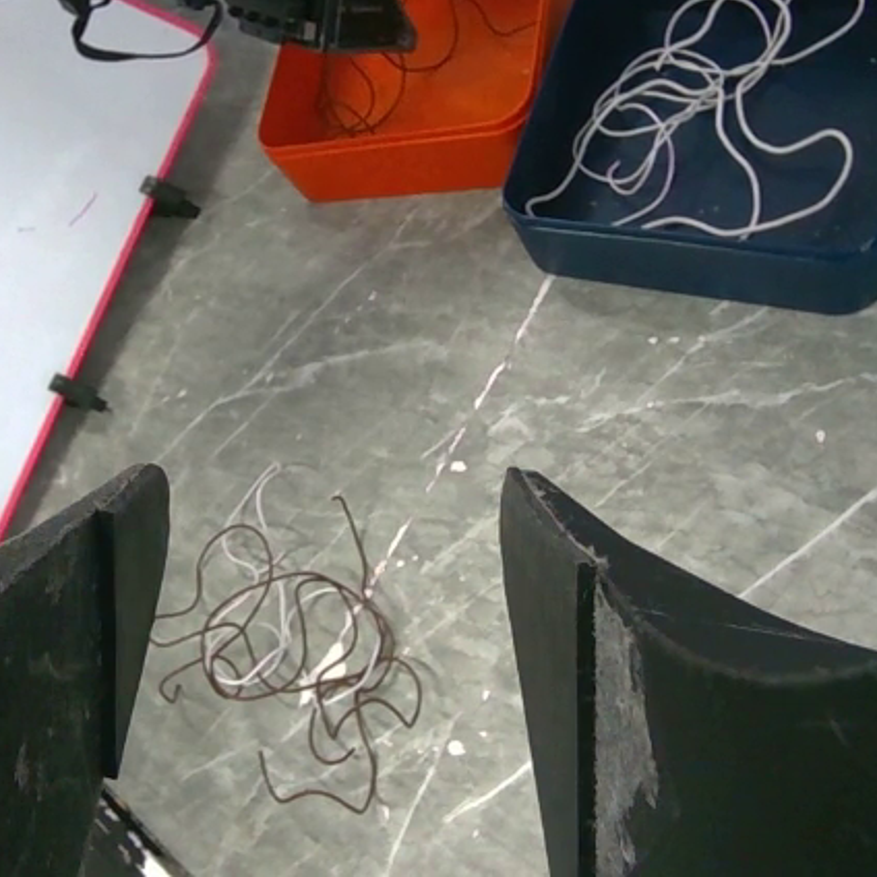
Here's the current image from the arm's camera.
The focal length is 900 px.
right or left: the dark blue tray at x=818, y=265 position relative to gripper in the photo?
right
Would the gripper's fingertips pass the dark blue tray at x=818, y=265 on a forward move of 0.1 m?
no
